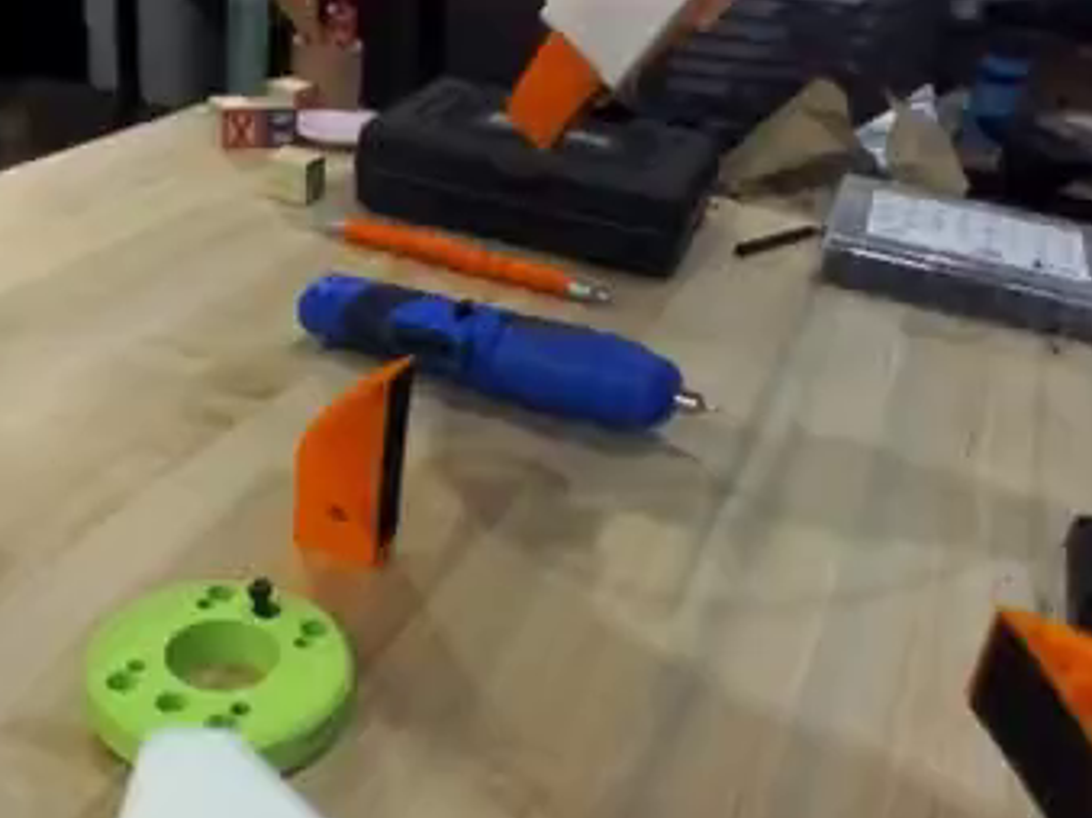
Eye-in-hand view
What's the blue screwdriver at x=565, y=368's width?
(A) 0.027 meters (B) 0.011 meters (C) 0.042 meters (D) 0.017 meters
C
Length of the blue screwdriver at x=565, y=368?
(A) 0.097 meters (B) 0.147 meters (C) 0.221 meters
C
